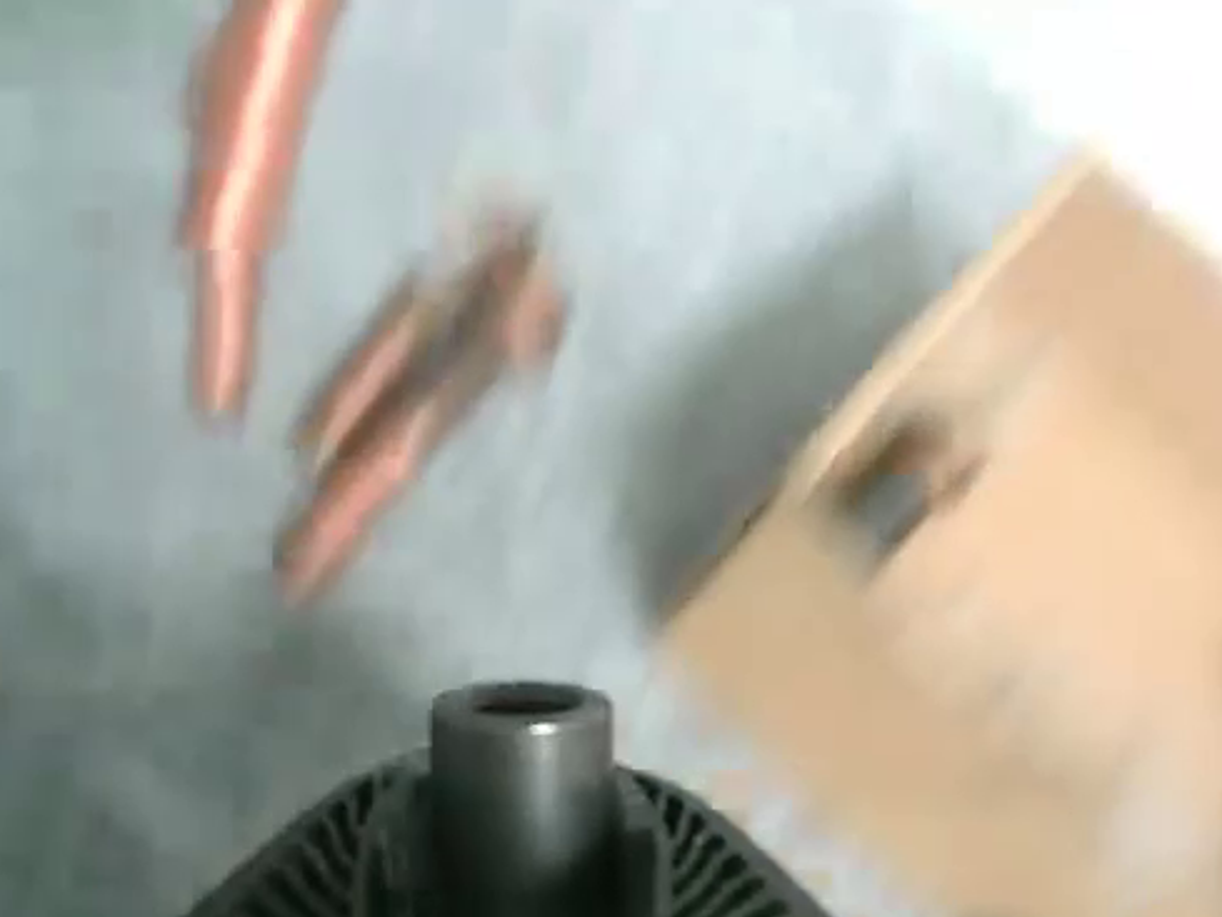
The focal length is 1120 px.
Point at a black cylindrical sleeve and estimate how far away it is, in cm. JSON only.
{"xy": [516, 908], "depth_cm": 11.1}
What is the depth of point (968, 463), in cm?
27.7
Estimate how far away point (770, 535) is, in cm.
17.3
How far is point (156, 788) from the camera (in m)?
0.16
